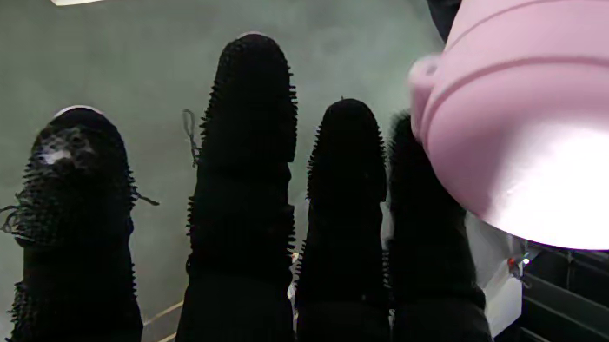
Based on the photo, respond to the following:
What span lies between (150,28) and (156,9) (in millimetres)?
26

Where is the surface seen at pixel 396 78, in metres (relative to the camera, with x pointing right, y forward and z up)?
(0.199, 1.002, 0.200)

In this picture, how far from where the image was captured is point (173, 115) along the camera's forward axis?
0.66 metres

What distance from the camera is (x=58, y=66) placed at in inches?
21.45

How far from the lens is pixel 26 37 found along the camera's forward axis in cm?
51.4

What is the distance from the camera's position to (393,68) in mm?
985

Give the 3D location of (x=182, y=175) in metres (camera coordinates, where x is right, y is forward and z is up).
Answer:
(-0.173, 0.686, -0.005)

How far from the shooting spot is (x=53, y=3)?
20.69 inches

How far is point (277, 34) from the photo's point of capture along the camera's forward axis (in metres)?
0.75

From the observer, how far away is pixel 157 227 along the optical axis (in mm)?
674

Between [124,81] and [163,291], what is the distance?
0.30 meters

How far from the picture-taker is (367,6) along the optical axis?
0.89 meters

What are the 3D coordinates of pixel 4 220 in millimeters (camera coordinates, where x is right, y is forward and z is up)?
(-325, 533, -51)

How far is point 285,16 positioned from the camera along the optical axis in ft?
2.46
